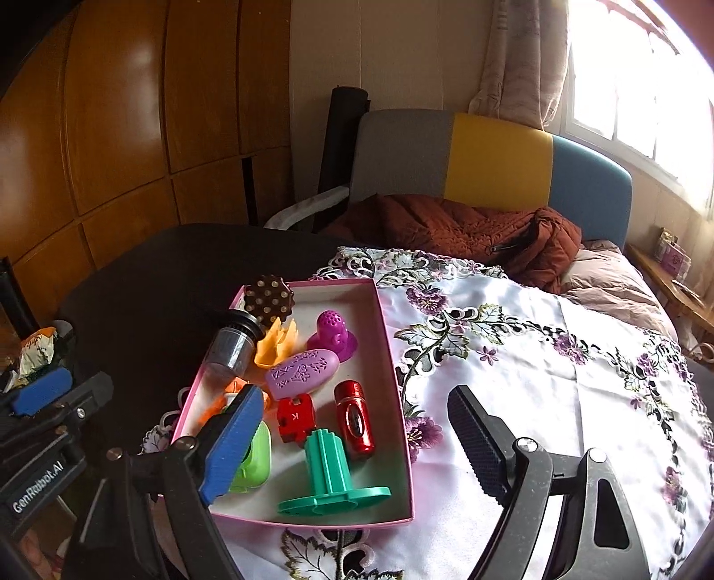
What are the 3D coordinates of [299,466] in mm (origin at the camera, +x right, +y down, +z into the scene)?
(-45, 125, 195)

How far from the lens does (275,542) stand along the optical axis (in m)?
0.141

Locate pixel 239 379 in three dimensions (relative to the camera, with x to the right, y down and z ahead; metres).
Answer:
(-0.111, 0.065, 0.241)

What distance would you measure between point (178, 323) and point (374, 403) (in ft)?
0.991

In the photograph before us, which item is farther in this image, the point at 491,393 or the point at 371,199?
the point at 371,199

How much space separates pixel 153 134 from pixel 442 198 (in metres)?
1.040

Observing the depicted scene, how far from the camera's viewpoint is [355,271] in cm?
43.8

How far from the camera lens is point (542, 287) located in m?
0.557

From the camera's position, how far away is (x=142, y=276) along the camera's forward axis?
47.1cm

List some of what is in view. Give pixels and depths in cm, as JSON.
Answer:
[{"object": "grey jar", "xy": [232, 350], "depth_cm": 24.9}, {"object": "lilac oval case", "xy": [301, 373], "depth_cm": 24.3}, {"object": "purple dome", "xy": [333, 335], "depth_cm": 28.4}, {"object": "brown studded ball", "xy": [269, 299], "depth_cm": 32.2}, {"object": "red block", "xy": [295, 417], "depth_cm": 21.7}, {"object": "rust quilt", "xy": [446, 228], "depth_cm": 70.6}]

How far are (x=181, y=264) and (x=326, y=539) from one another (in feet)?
1.857

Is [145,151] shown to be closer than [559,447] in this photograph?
No

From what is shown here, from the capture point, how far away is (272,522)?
0.153 meters

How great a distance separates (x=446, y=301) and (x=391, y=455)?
0.250 m

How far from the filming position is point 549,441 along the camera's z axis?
7.96 inches

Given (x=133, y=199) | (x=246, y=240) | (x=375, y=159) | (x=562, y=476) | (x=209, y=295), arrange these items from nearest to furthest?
(x=562, y=476), (x=209, y=295), (x=246, y=240), (x=133, y=199), (x=375, y=159)

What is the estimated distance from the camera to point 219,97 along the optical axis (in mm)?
766

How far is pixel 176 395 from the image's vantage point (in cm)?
24.5
